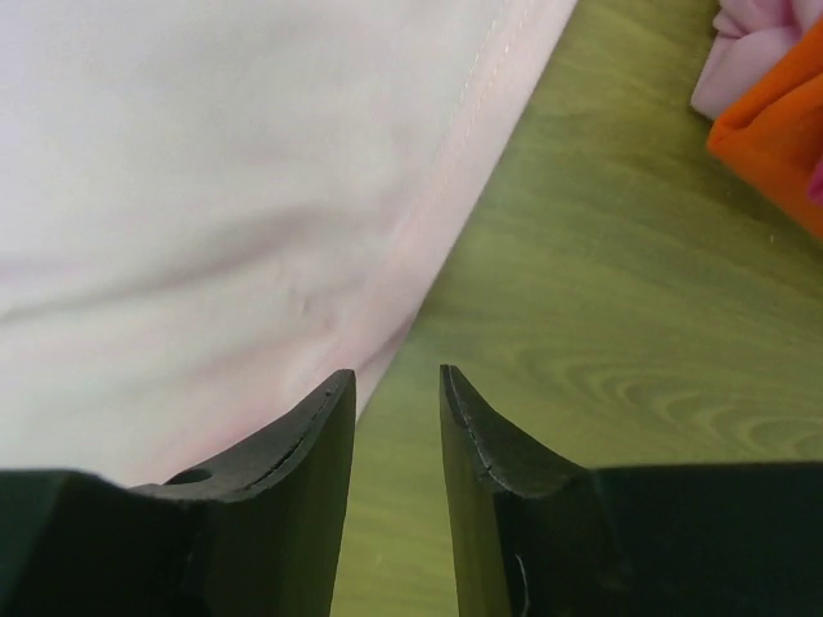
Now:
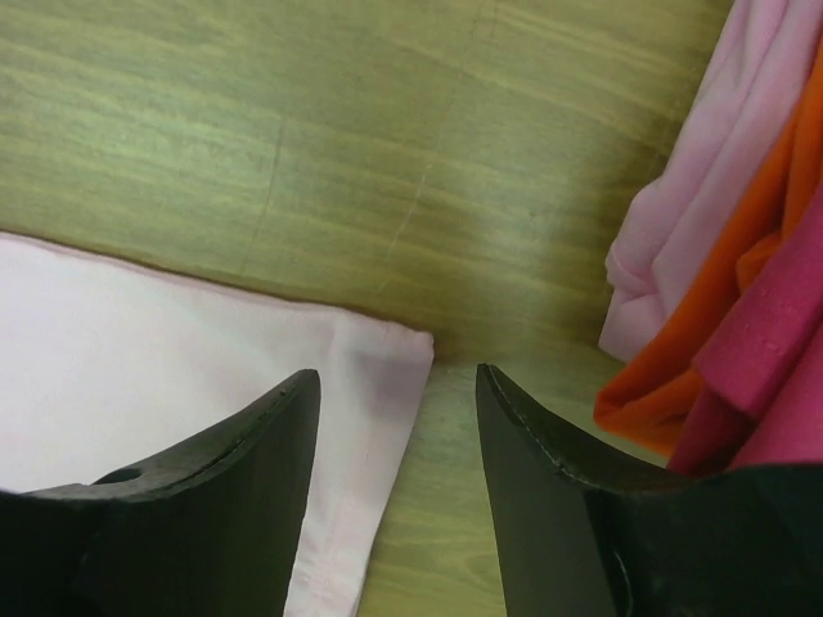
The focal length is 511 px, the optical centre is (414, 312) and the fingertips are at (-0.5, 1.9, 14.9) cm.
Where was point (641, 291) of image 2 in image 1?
[757, 25]
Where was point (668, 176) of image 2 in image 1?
out of view
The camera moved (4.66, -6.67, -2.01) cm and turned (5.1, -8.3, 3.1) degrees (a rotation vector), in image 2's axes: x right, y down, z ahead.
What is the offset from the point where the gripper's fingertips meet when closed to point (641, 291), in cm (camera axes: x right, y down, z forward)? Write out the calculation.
Match in image 1: (757, 25)
Lens distortion: small
With the camera's turn undone = (757, 25) rotated by (-5.1, 8.3, -3.1) degrees = (839, 33)
Disparity in y = 33 - 291 = -258 px
Pixels from centre = 33 - 312 = -279 px
Depth = (focal length * move down - pixels from centre * move ahead) / disparity = (511 * (-6.67) - (-279) * (-2.01)) / (-258) = (-3408.37 - 560.79) / (-258) = -3969.16 / (-258) = 15.4 cm
Right of the camera = (x - centre x) * depth / focal length = (641 - 414) * 15.4 / 511 = 6.8 cm
Down from the camera = (y - centre y) * depth / focal length = (291 - 312) * 15.4 / 511 = -0.6 cm
Offset = (right, down, depth) - fingertips = (6.8, -0.6, 15.4) - (-0.5, 1.9, 14.9) = (7.3, -2.5, 0.5) cm
If I closed now, would that point be between the fingertips? no
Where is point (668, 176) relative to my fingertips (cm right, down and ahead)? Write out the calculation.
Match in image 1: out of view, so can't triangulate
Estimated depth ~ 14.2 cm
Right of the camera = (x - centre x) * depth / focal length = (668 - 414) * 14.2 / 511 = 7.1 cm
Down from the camera = (y - centre y) * depth / focal length = (176 - 312) * 14.2 / 511 = -3.8 cm
Offset = (right, down, depth) - fingertips = (7.1, -3.8, 14.2) - (-0.5, 1.9, 14.9) = (7.6, -5.7, -0.7) cm
If I closed now, would that point be between the fingertips? no
